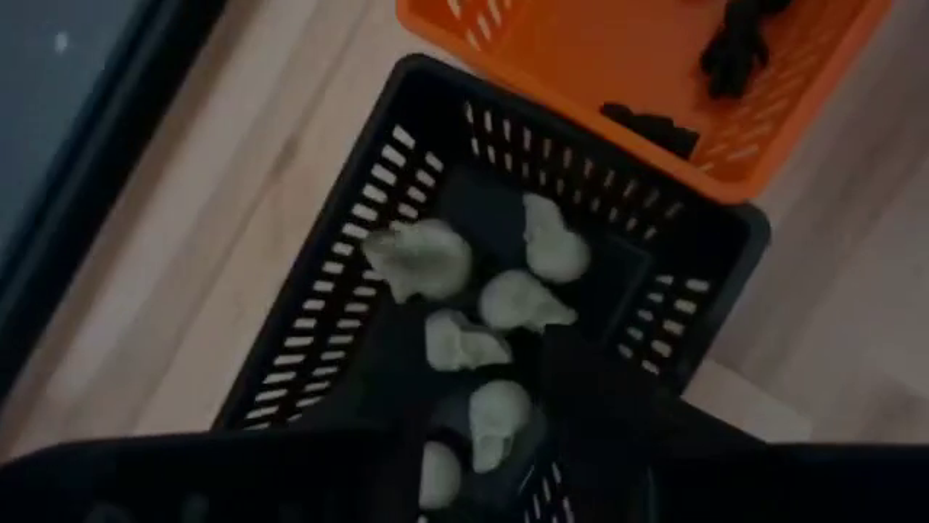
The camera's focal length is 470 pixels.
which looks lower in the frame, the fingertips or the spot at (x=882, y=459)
the spot at (x=882, y=459)
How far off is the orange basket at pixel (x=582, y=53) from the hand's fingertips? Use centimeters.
12.8
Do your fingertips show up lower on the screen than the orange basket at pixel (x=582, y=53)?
yes
